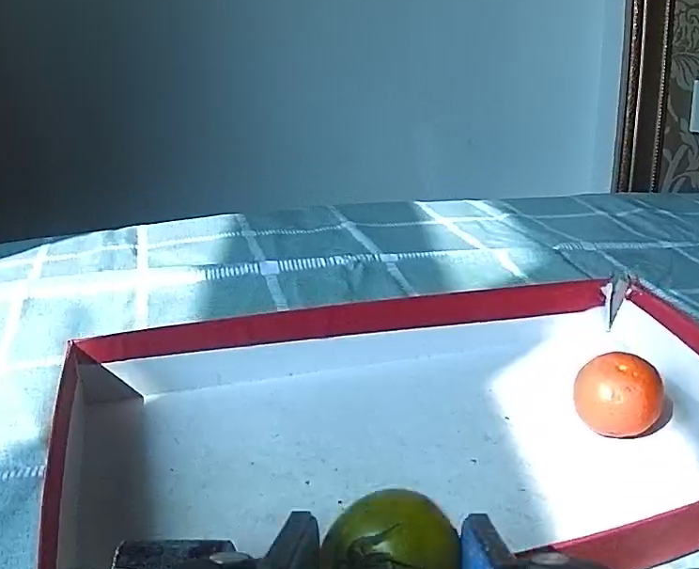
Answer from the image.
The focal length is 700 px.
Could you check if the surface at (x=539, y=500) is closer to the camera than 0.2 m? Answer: No.
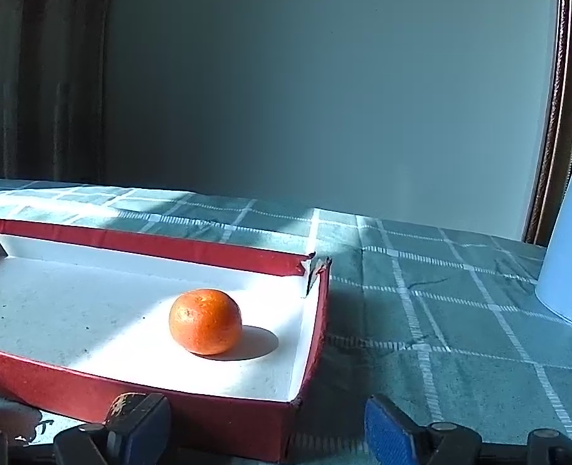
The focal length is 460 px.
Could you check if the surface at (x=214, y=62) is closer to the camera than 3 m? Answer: Yes.
